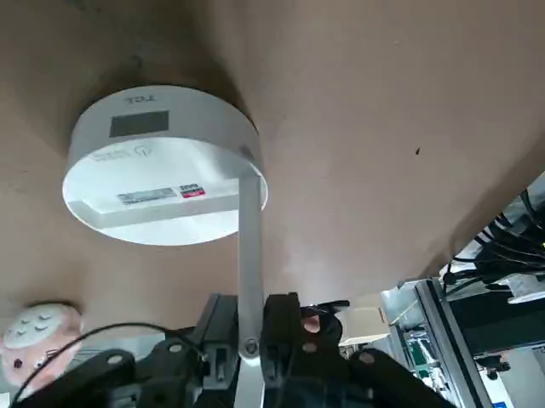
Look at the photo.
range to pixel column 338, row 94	8 inches
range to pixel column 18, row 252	11 inches
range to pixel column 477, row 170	12 inches
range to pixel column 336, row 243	15 inches
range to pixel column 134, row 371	4 inches
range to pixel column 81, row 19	5 inches
